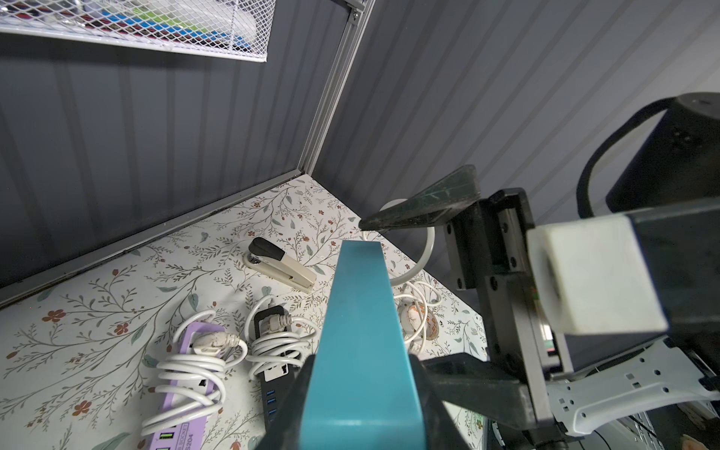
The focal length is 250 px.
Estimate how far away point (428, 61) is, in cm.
58.5
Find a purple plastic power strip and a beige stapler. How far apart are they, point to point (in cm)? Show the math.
Purple plastic power strip: at (173, 435), depth ≈ 27.3 cm
Beige stapler: at (266, 258), depth ≈ 49.1 cm
Difference across the image ≈ 15.3 cm
Depth difference = 49.1 - 27.3 = 21.8 cm
Distance = √(difference across the image² + depth difference²) = √(15.3² + 21.8²) = 26.6 cm
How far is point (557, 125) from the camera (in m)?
0.527
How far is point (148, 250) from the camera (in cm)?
43.7
